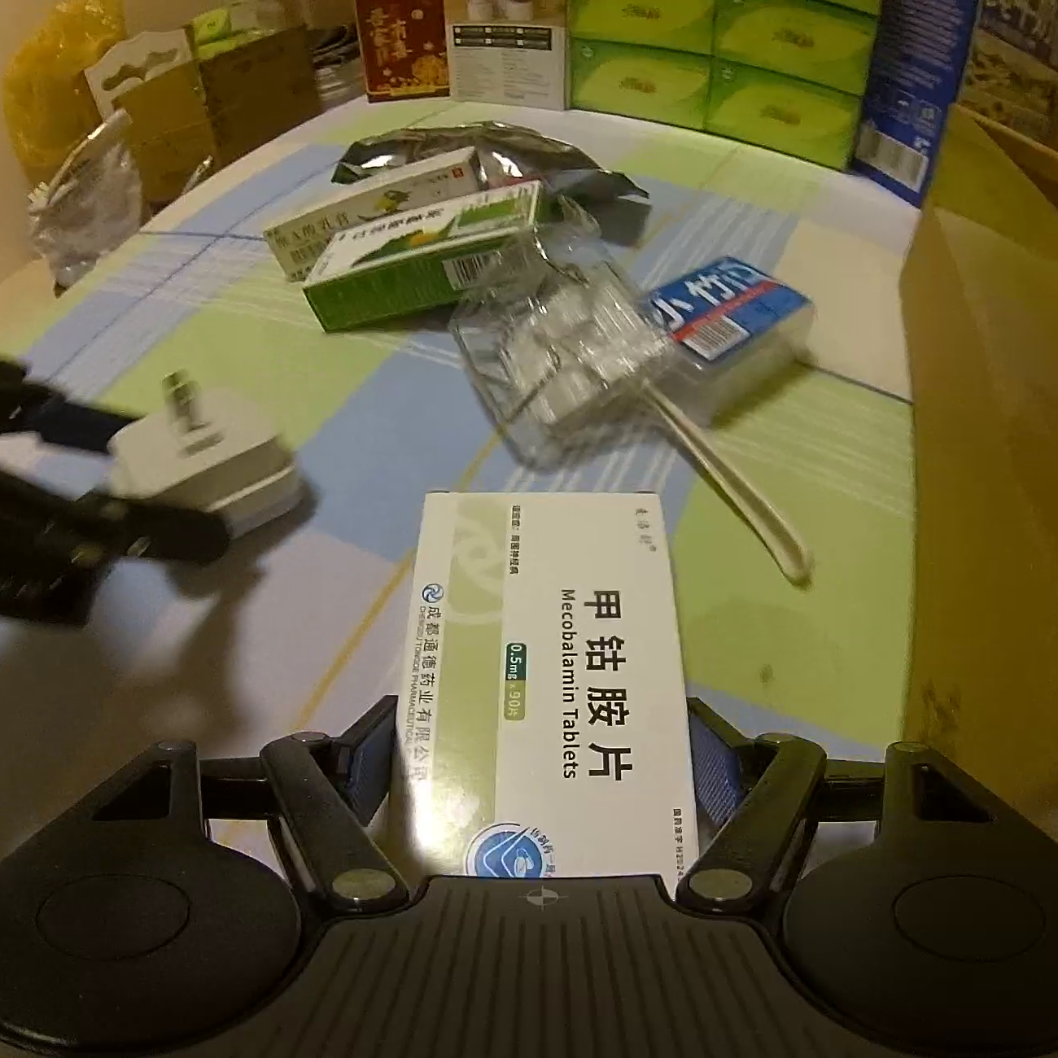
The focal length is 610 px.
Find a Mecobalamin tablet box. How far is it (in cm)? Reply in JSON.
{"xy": [552, 676], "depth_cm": 13.1}
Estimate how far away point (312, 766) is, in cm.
8.2
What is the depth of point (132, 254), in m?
0.360
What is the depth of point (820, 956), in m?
0.044
